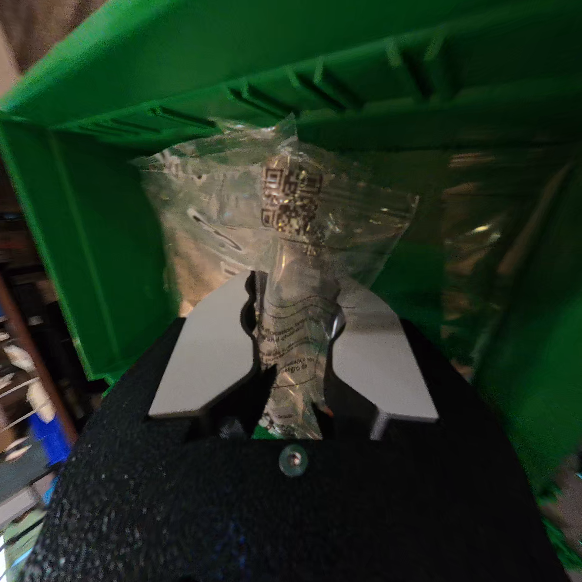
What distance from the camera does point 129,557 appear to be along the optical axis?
0.038 m

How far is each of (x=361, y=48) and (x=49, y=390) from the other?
1.618 meters

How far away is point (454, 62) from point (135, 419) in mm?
104

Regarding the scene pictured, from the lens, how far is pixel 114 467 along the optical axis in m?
0.052

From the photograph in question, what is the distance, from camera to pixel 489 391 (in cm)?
10.0

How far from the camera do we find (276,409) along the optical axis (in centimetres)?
12.6

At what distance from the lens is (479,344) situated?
115 millimetres

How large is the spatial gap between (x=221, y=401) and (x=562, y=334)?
9.0 cm

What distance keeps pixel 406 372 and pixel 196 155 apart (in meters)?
0.149

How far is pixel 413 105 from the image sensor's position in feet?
0.218

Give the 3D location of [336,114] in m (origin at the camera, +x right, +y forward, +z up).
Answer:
(0.014, 0.077, 0.056)

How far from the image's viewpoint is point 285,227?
8.3cm

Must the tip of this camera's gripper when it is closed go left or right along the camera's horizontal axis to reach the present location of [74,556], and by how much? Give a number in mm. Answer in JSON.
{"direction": "left", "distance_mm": 34}

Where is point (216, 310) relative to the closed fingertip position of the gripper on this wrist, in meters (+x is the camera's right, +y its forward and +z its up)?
(-0.030, -0.048, -0.017)

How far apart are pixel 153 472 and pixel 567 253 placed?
4.63 inches

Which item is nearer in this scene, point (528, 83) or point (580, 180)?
point (528, 83)

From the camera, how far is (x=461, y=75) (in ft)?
0.168

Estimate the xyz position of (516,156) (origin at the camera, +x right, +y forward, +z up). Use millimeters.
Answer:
(82, 89, 49)

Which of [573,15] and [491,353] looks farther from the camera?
[491,353]

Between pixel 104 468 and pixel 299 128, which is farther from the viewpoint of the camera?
pixel 299 128

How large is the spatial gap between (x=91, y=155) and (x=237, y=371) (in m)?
0.213

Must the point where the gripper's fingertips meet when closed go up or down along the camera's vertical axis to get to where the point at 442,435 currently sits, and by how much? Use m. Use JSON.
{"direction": "down", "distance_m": 0.043}

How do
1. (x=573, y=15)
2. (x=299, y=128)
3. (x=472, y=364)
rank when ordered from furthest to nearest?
1. (x=472, y=364)
2. (x=299, y=128)
3. (x=573, y=15)

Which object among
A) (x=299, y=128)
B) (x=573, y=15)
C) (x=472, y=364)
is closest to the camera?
(x=573, y=15)

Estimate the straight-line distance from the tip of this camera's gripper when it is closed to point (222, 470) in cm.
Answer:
10.7

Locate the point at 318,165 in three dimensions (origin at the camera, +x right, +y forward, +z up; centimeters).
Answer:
(0.9, 8.0, 4.1)

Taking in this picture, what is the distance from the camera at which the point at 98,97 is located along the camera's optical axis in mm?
91
